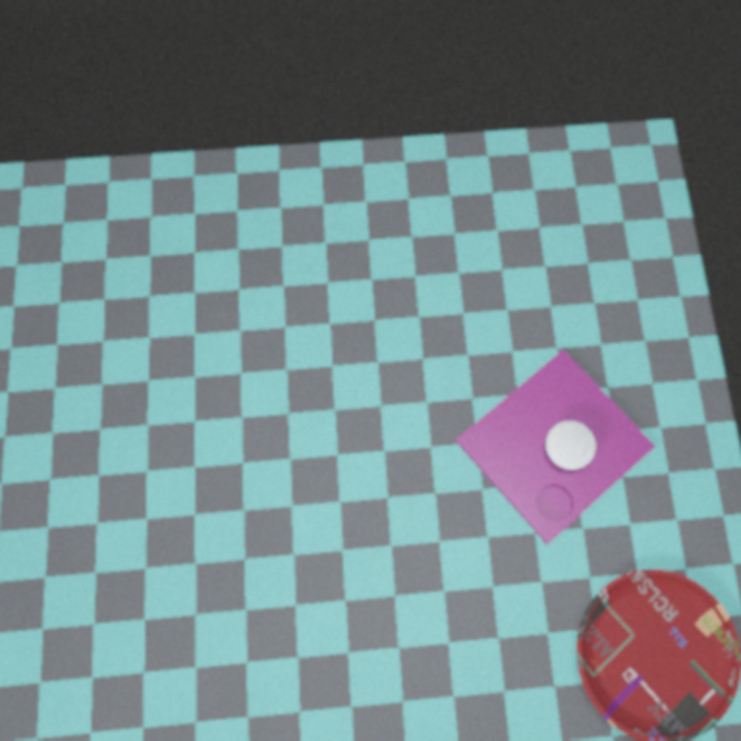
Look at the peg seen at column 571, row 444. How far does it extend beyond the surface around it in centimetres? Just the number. 2.5
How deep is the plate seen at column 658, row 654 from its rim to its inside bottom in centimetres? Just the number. 1.1
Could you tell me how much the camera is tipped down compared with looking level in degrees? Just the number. 72
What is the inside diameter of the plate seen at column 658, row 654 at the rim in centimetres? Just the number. 13.6
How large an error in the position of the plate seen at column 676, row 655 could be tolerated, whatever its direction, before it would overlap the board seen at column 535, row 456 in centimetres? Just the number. 6.0
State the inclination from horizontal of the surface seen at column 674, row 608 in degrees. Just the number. 0
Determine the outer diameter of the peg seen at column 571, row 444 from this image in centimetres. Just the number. 4.5
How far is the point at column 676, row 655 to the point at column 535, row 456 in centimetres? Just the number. 21.5
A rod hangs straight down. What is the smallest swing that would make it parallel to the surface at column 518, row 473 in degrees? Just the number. 90
